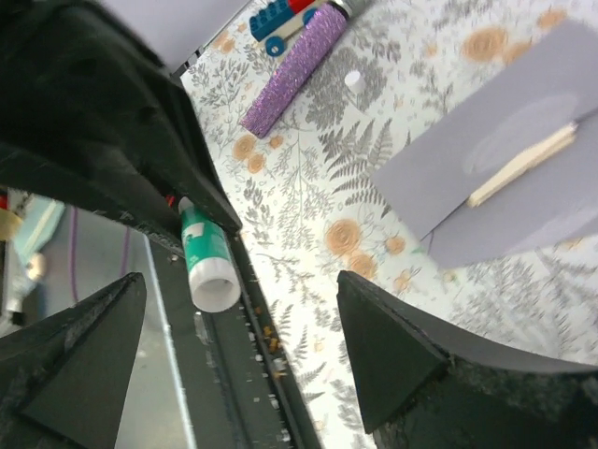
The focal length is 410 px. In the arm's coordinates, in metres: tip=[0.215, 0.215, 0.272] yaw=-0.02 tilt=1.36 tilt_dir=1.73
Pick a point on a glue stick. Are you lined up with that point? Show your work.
Glue stick: at (215, 290)
Where the gripper would land if it went straight down: (442, 350)
Error right in the picture ≈ -0.017 m
Error up in the picture ≈ -0.001 m
Picture right, in the arm's axes = (cos(yaw), sin(yaw)) = (cos(-0.02), sin(-0.02)) = (1.000, -0.020)
Picture up, in the arm's axes = (-sin(yaw), cos(yaw)) = (0.020, 1.000)
Move = error right × picture right + error up × picture up = -0.017 × (1.000, -0.020) + (-0.001) × (0.020, 1.000) = (-0.017, -0.001) m
Goal = tip + move = (0.215, 0.215) + (-0.017, -0.001) = (0.198, 0.214) m
Distance to move = √((-0.017)² + (-0.001)²) = 0.017 m
Lined up (within 0.02 m)? 0.017 < 0.02, so yes
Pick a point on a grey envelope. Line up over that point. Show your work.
Grey envelope: at (562, 203)
Where the gripper would land if it went straight down: (442, 350)
Error right in the picture ≈ 0.109 m
Error up in the picture ≈ 0.103 m
Picture right, in the arm's axes = (cos(yaw), sin(yaw)) = (cos(-0.02), sin(-0.02)) = (1.000, -0.020)
Picture up, in the arm's axes = (-sin(yaw), cos(yaw)) = (0.020, 1.000)
Move = error right × picture right + error up × picture up = 0.109 × (1.000, -0.020) + 0.103 × (0.020, 1.000) = (0.111, 0.101) m
Goal = tip + move = (0.215, 0.215) + (0.111, 0.101) = (0.326, 0.316) m
Distance to move = √(0.111² + 0.101²) = 0.150 m
Already lined up (within 0.02 m)? 0.150 ≥ 0.02, so no
